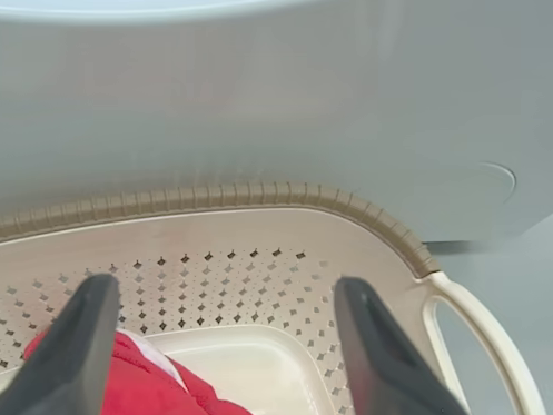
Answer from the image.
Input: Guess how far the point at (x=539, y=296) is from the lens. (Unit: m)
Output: 0.393 metres.
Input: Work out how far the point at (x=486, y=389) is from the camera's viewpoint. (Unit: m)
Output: 0.349 metres.
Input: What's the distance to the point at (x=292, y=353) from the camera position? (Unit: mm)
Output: 321 millimetres.
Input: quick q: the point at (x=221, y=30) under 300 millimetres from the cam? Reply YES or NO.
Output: YES.
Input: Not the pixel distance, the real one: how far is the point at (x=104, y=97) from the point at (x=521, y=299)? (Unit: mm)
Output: 316 millimetres.
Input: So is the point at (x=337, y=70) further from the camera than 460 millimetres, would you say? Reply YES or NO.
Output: NO.
